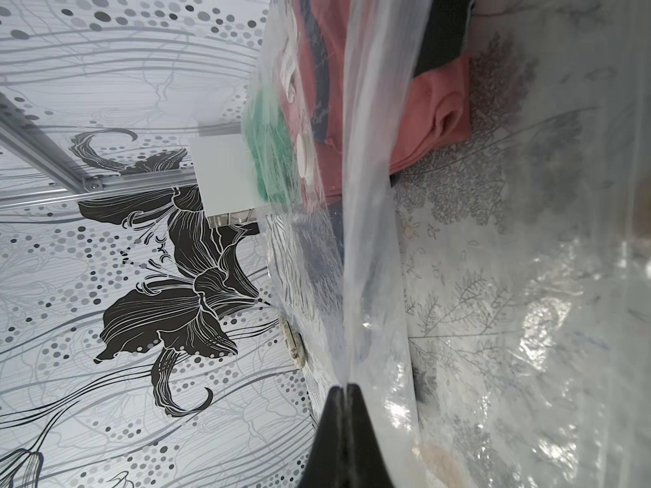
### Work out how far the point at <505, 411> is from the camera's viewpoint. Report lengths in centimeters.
I'd say 16.4 cm.

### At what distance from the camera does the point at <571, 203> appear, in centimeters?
10.9 cm.

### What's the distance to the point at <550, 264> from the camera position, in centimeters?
The point at <550, 264> sits about 12.2 cm away.

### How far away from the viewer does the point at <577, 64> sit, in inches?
The depth is 3.8 in.

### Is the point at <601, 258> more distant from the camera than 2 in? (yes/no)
yes

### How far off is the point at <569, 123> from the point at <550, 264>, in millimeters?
I get 58 mm.

